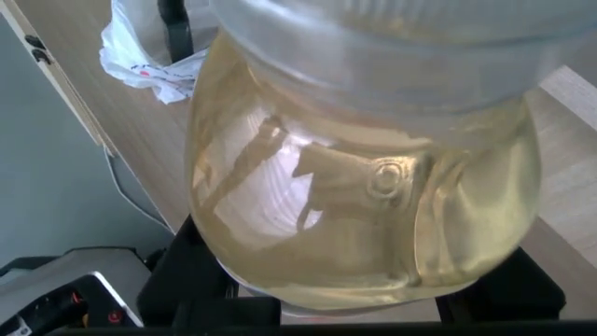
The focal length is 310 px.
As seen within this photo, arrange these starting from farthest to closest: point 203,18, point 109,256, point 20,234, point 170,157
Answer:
point 20,234, point 109,256, point 203,18, point 170,157

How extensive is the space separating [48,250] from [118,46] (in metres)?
0.905

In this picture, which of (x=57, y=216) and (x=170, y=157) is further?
(x=57, y=216)

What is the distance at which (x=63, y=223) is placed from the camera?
3.362 feet

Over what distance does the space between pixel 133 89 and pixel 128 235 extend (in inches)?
29.69

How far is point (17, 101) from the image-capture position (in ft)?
3.922

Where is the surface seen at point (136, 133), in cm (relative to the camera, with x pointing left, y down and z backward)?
(23.2, -5.0, -43.9)

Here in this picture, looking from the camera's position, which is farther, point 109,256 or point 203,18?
point 109,256

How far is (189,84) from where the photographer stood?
45.9 centimetres

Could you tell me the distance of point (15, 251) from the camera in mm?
970

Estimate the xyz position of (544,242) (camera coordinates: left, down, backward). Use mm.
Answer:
(-419, 127, -515)

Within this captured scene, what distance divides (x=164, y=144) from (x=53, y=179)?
0.944 metres

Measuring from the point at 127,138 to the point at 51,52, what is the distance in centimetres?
19.8

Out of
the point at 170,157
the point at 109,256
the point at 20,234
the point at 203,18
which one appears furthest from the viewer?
the point at 20,234

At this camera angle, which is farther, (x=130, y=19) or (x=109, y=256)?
(x=109, y=256)

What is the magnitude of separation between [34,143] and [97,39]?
920mm

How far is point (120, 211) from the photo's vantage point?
108.4 centimetres

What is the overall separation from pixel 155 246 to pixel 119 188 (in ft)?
0.834

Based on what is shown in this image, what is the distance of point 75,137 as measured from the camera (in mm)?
1177

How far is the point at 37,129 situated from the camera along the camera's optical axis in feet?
3.812

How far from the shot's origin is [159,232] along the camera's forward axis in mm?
1084

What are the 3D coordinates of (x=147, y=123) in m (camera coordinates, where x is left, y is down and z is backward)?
(0.221, -0.065, -0.449)

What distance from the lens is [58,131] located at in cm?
117.8
